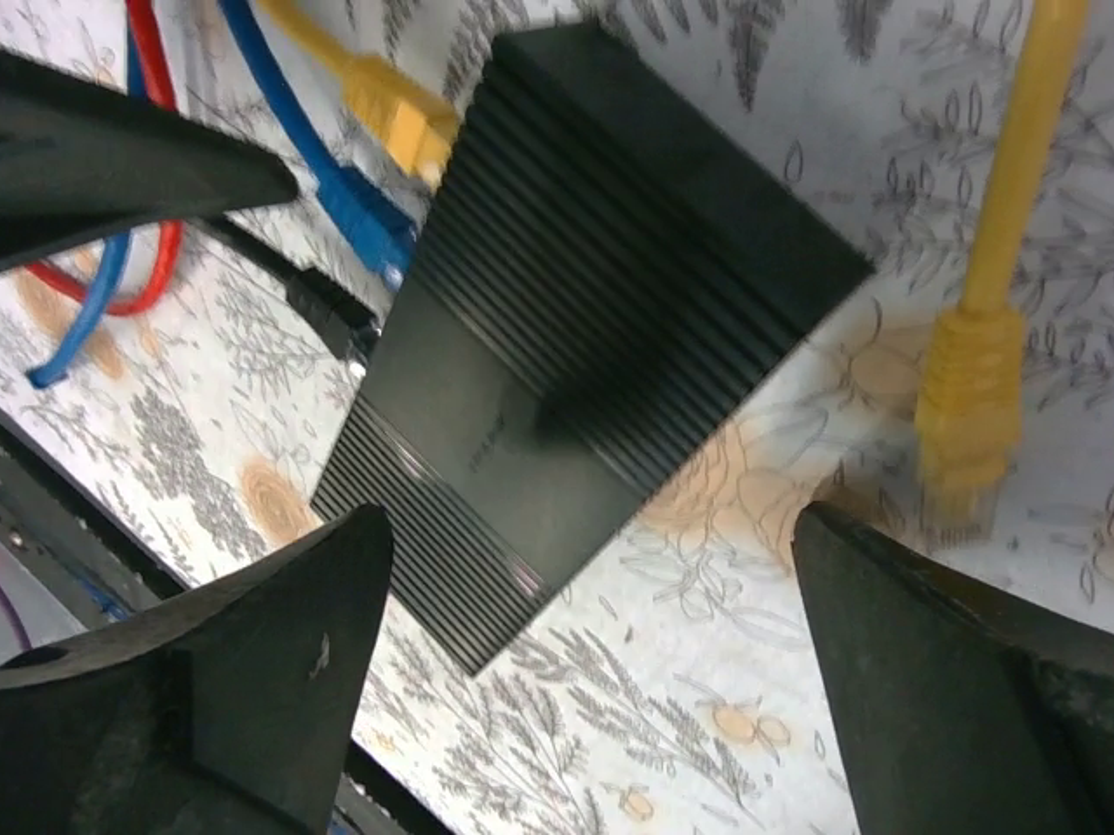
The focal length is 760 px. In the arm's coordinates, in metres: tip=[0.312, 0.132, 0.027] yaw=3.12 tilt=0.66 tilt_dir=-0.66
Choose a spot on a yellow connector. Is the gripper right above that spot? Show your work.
Yellow connector: at (966, 421)
Spot straight below the gripper: (593, 518)
Error right in the picture ≈ 0.060 m
Error up in the picture ≈ 0.032 m
Picture right, in the arm's axes = (cos(yaw), sin(yaw)) = (cos(3.12), sin(3.12)) = (-1.000, 0.022)
Picture up, in the arm's axes = (-sin(yaw), cos(yaw)) = (-0.022, -1.000)
Move = error right * picture right + error up * picture up = 0.060 * (-1.000, 0.022) + 0.032 * (-0.022, -1.000) = (-0.061, -0.031) m
Goal = tip + move = (0.312, 0.132) + (-0.061, -0.031) = (0.251, 0.101) m
Distance to move = sqrt((-0.061)^2 + (-0.031)^2) = 0.068 m
Lined up (within 0.02 m)? 0.068 >= 0.02, so no
